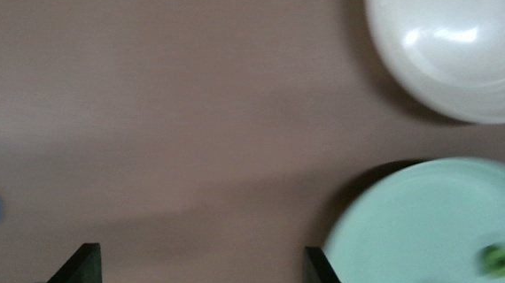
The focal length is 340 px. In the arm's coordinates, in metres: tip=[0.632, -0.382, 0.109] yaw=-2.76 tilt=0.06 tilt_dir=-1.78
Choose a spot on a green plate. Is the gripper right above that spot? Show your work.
Green plate: pixel (411, 243)
Where the gripper would land: (206, 205)
Gap right in the image ~ 0.169 m
Gap up in the image ~ -0.036 m
Image right, in the arm's axes = (cos(yaw), sin(yaw)) = (cos(-2.76), sin(-2.76)) = (-0.928, -0.372)
Image up, in the arm's axes = (-sin(yaw), cos(yaw)) = (0.372, -0.928)
Move = gap right * image right + gap up * image up = 0.169 * (-0.928, -0.372) + (-0.036) * (0.372, -0.928) = (-0.170, -0.029) m
Goal = tip + move = (0.632, -0.382) + (-0.170, -0.029) = (0.462, -0.411) m
Length of the move = sqrt((-0.170)**2 + (-0.029)**2) = 0.172 m
Lined up (within 0.02 m)? 0.172 >= 0.02, so no
